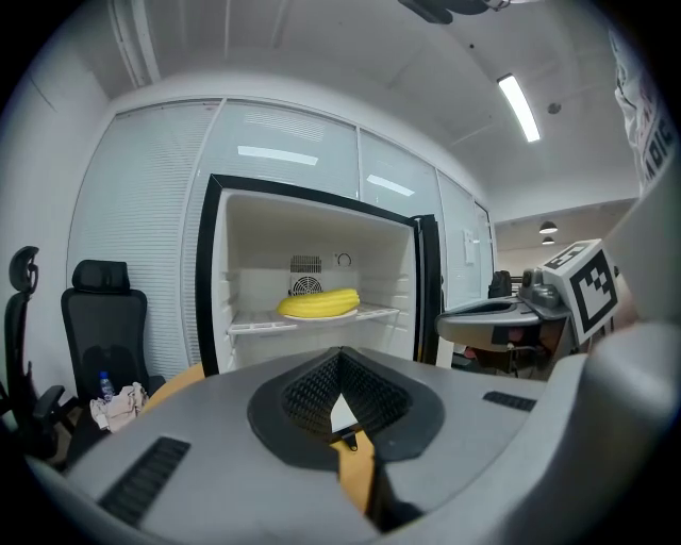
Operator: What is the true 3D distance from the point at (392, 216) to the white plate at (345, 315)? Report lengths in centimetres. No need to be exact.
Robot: 22 cm.
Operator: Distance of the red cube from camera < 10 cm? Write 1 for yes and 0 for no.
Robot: Not in view.
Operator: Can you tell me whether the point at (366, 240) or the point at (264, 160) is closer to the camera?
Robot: The point at (366, 240).
